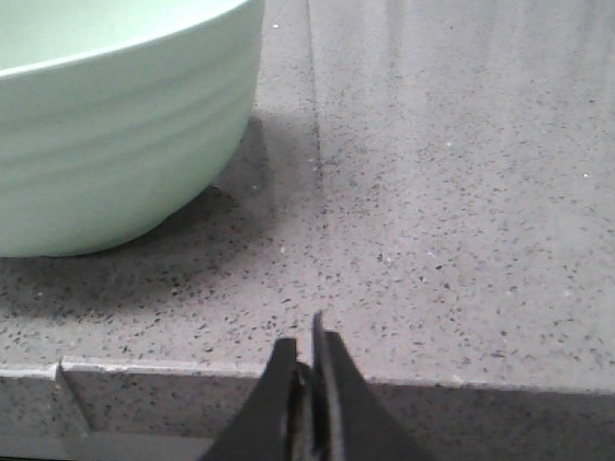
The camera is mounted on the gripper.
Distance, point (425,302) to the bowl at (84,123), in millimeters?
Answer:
131
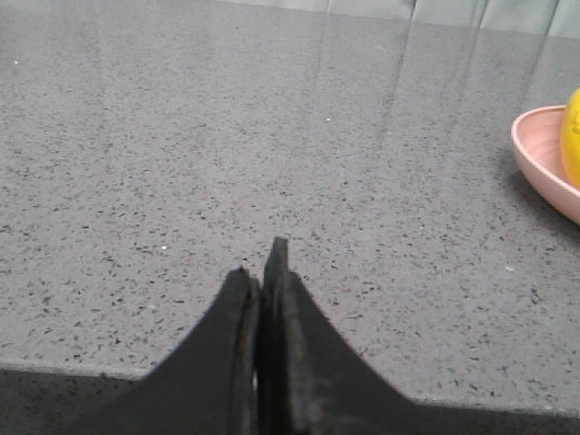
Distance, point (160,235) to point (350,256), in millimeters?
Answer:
87
